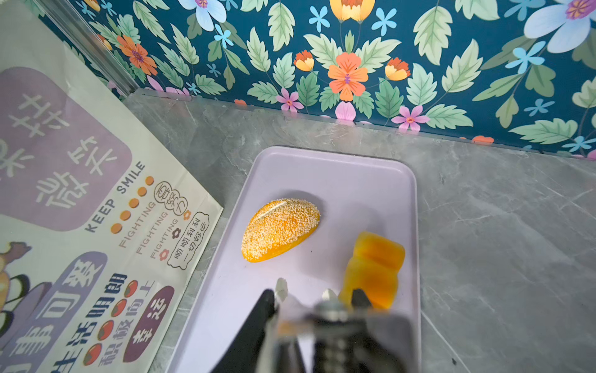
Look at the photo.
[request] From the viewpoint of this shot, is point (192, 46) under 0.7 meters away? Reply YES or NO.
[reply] YES
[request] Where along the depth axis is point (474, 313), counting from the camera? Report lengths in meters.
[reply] The camera is 0.241 meters from point (474, 313).
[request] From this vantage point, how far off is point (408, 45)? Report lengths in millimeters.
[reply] Depth: 302 millimeters.
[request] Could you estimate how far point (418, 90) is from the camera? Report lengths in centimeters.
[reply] Around 34.5 centimeters.
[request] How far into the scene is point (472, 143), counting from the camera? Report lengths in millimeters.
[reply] Somewhere near 362 millimeters.
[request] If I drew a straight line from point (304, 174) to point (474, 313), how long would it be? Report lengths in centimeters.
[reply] Best guess: 27.6 centimeters.
